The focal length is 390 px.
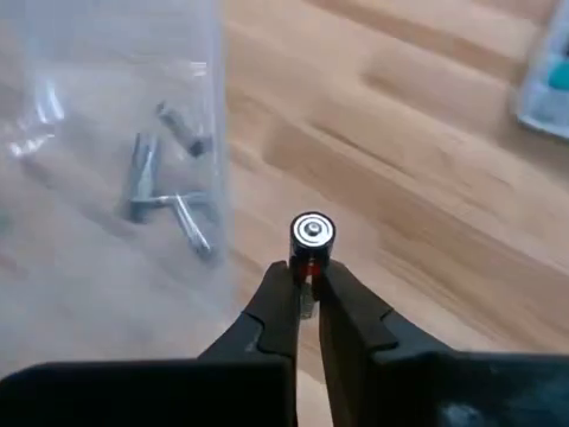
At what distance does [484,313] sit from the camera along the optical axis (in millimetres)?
278

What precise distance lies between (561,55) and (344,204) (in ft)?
0.568

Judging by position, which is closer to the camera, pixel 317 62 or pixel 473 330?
pixel 473 330

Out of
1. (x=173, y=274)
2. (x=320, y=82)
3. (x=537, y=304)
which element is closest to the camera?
(x=537, y=304)

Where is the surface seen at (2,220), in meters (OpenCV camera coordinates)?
(-0.302, 0.007, 0.399)

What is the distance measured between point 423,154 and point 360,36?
0.353 ft

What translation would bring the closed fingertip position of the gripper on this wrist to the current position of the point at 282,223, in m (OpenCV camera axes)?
(-0.008, -0.010, 0.209)

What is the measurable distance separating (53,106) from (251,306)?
0.408 meters

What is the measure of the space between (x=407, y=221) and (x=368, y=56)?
133 millimetres

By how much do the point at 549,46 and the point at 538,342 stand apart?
7.86 inches

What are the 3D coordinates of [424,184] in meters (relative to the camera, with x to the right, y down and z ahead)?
(0.104, -0.022, 0.292)

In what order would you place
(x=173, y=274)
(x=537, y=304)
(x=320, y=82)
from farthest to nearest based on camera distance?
1. (x=173, y=274)
2. (x=320, y=82)
3. (x=537, y=304)

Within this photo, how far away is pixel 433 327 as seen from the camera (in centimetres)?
28.6

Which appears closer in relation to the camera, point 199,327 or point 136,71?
point 199,327

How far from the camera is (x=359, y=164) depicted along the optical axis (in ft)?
0.999

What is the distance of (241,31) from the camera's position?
0.336 meters

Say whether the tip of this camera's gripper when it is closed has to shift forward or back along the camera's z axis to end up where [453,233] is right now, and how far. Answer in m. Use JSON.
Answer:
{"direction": "forward", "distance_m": 0.176}

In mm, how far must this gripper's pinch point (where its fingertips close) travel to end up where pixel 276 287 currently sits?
24

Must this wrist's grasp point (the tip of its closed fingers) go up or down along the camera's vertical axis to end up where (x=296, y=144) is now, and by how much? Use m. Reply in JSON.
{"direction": "up", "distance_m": 0.076}

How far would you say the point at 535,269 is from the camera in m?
0.271

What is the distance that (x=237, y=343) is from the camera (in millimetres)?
63

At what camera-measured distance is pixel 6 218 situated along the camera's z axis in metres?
0.397

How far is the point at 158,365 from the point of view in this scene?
0.035m

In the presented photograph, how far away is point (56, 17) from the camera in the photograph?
1.286 feet

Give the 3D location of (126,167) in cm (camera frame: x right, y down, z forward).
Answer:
(-15.0, -4.3, 36.0)

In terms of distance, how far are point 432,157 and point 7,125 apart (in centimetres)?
42.8

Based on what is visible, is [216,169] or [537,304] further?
[216,169]
